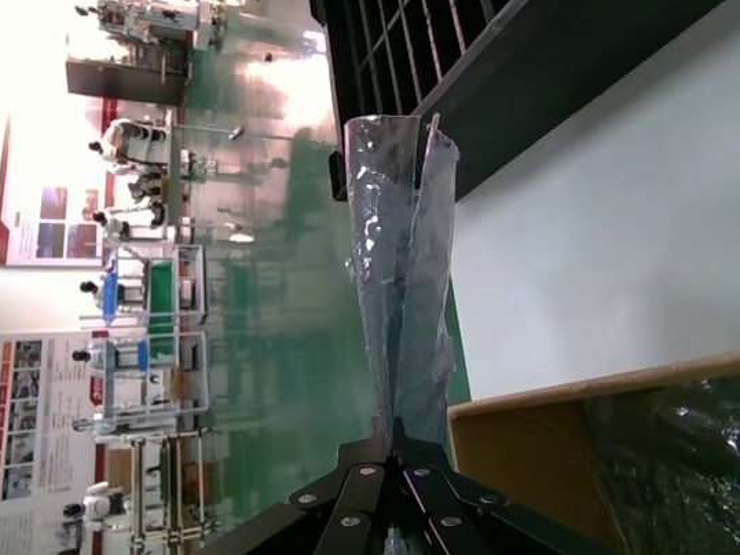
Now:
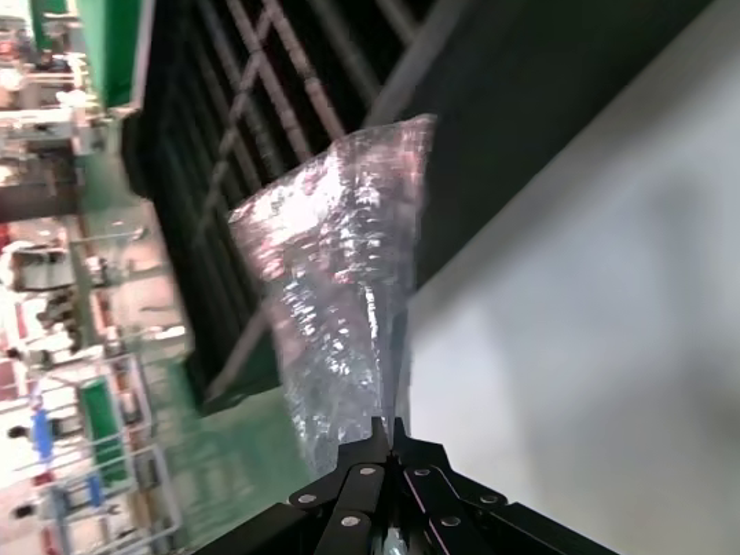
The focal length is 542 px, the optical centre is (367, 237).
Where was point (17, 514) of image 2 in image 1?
[73, 357]
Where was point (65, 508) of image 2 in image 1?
[114, 365]
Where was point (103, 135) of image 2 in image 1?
[221, 35]
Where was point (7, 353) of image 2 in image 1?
[93, 216]
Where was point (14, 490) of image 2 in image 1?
[76, 336]
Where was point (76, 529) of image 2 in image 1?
[119, 385]
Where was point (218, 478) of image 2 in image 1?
[252, 374]
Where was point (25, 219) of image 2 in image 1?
[132, 101]
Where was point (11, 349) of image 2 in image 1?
[99, 213]
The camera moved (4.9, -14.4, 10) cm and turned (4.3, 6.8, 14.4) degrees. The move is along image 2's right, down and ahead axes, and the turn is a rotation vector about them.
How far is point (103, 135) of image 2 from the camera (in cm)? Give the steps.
Match in image 1: (221, 35)
Lens distortion: small
Without the rotation = (221, 35) rotated by (-4.3, -6.8, -14.4) degrees = (112, 123)
Parallax in y = 123 - 135 = -12 px
Pixels from centre = 123 - 237 = -114 px
Depth = (focal length · move down - pixels from centre · move ahead) / parallax = (542 · (-14.4) - (-114) · 10) / (-12) = (-7804.8 - (-1140)) / (-12) = -6664.8 / (-12) = 555.4 cm
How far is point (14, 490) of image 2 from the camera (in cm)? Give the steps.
Match in image 1: (76, 336)
Lens distortion: small
Without the rotation = (76, 336) rotated by (-4.3, -6.8, -14.4) degrees = (23, 472)
Parallax in y = 472 - 490 = -18 px
Pixels from centre = 472 - 237 = 235 px
Depth = (focal length · move down - pixels from centre · move ahead) / parallax = (542 · (-14.4) - 235 · 10) / (-18) = (-7804.8 - 2350) / (-18) = -10154.8 / (-18) = 564.2 cm
